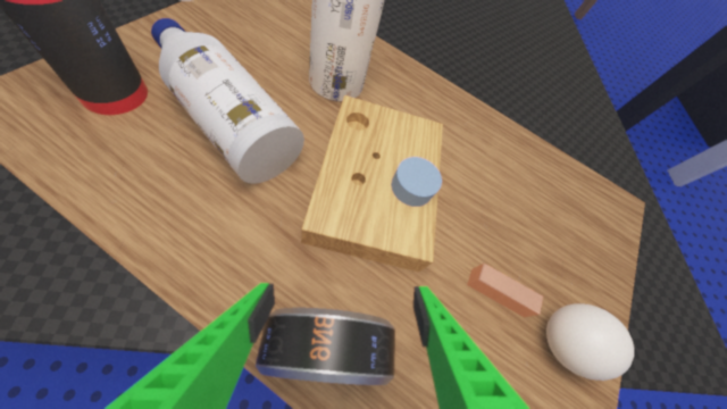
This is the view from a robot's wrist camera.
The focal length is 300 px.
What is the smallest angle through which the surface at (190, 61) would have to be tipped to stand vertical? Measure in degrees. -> Roughly 68 degrees
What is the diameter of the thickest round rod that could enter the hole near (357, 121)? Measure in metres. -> Roughly 0.024m
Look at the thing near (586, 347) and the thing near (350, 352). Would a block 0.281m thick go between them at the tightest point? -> No
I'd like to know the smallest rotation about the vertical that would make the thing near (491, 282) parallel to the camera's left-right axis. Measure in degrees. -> Roughly 28 degrees
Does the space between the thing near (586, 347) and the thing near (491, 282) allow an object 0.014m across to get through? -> No
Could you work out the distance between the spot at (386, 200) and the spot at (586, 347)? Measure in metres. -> Roughly 0.187m
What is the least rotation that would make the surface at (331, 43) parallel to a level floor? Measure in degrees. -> Roughly 90 degrees
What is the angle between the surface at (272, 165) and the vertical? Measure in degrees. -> Roughly 0 degrees
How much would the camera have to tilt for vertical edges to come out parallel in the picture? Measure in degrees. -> Roughly 60 degrees
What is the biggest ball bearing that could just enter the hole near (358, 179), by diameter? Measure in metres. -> Roughly 0.014m
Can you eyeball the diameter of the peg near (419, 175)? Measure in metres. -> Roughly 0.041m
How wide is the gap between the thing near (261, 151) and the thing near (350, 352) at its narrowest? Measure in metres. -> Roughly 0.117m
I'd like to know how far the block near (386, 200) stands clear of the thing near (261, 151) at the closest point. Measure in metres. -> Roughly 0.022m
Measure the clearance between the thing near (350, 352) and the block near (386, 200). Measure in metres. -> Roughly 0.057m
